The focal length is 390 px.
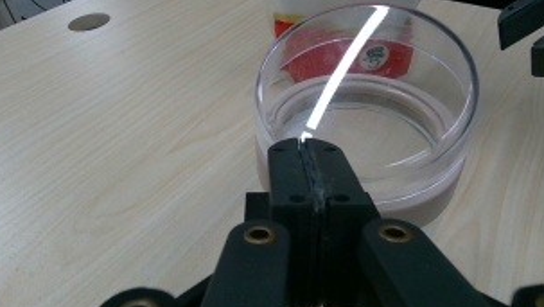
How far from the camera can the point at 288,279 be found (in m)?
0.066

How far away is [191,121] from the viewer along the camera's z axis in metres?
0.315

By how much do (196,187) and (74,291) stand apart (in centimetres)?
9.2

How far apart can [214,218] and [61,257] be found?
9.1 cm

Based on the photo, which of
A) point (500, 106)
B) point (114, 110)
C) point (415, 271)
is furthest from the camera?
point (114, 110)

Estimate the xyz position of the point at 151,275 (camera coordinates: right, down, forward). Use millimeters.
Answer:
(-67, 68, 218)

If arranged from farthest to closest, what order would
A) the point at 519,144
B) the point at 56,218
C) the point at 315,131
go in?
1. the point at 519,144
2. the point at 56,218
3. the point at 315,131

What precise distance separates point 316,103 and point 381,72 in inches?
1.25

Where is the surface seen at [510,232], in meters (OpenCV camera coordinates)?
(0.137, 0.045, 0.223)

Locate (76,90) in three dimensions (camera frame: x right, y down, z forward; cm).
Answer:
(-18.2, -5.9, 35.9)

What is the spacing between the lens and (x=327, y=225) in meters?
0.081

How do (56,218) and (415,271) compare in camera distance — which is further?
(56,218)

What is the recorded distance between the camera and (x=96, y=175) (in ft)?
0.909

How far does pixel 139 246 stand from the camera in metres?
0.232

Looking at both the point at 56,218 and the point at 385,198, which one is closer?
the point at 385,198

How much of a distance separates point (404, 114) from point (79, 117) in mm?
272

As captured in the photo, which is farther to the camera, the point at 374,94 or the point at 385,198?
the point at 374,94

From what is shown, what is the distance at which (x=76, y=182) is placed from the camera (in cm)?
27.2

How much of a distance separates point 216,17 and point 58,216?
30.3 centimetres

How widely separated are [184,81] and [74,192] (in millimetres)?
143

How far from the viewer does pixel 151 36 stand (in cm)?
43.1

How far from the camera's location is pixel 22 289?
0.707ft

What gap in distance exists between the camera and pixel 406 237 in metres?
0.072
